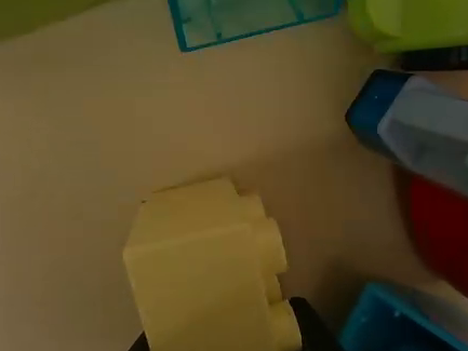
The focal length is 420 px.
Operator: Is the fingertip distance to the pale yellow block at x=205, y=287 shorter than 3 inches?
a. Yes
b. No
Robot: a.
